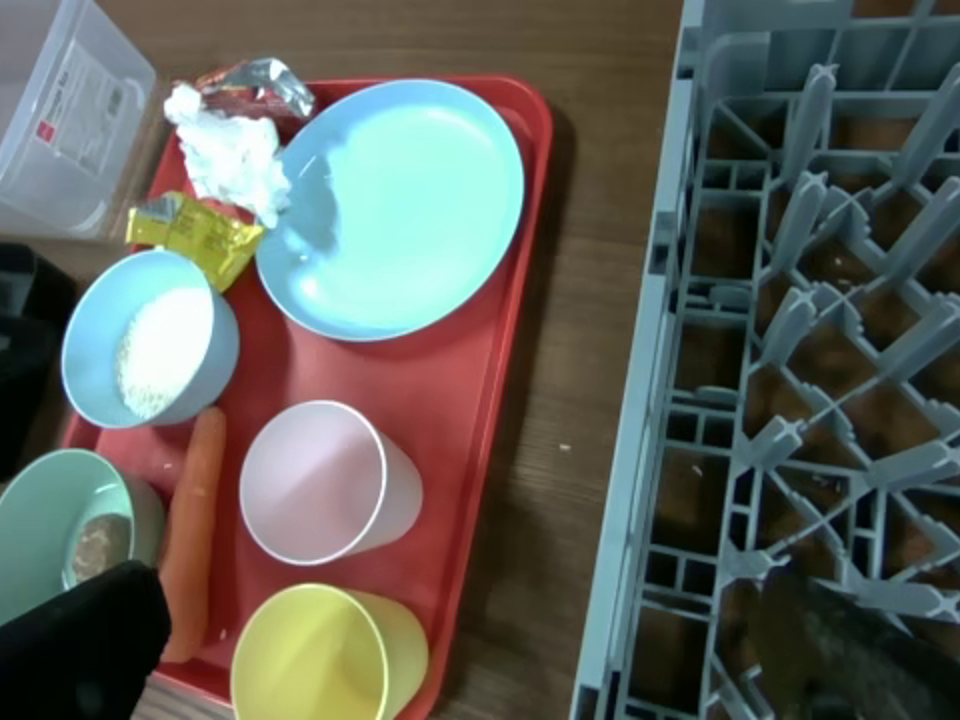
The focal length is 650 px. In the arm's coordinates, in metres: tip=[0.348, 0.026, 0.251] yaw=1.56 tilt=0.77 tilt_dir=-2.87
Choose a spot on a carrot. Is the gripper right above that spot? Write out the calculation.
Carrot: at (191, 519)
Spot straight below the gripper: (587, 574)
Error right in the picture ≈ -0.231 m
Error up in the picture ≈ 0.030 m
Picture right, in the arm's axes = (cos(yaw), sin(yaw)) = (cos(1.56), sin(1.56)) = (0.011, 1.000)
Picture up, in the arm's axes = (-sin(yaw), cos(yaw)) = (-1.000, 0.011)
Move = error right × picture right + error up × picture up = -0.231 × (0.011, 1.000) + 0.030 × (-1.000, 0.011) = (-0.033, -0.231) m
Target = tip + move = (0.348, 0.026) + (-0.033, -0.231) = (0.315, -0.205) m
Distance to move = √((-0.033)² + (-0.231)²) = 0.233 m
Lined up (within 0.02 m)? 0.233 ≥ 0.02, so no
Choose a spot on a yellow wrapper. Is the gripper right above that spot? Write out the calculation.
Yellow wrapper: at (173, 223)
Spot straight below the gripper: (587, 574)
Error right in the picture ≈ -0.245 m
Error up in the picture ≈ 0.211 m
Picture right, in the arm's axes = (cos(yaw), sin(yaw)) = (cos(1.56), sin(1.56)) = (0.011, 1.000)
Picture up, in the arm's axes = (-sin(yaw), cos(yaw)) = (-1.000, 0.011)
Move = error right × picture right + error up × picture up = -0.245 × (0.011, 1.000) + 0.211 × (-1.000, 0.011) = (-0.214, -0.243) m
Target = tip + move = (0.348, 0.026) + (-0.214, -0.243) = (0.134, -0.217) m
Distance to move = √((-0.214)² + (-0.243)²) = 0.324 m
Lined up (within 0.02 m)? 0.324 ≥ 0.02, so no
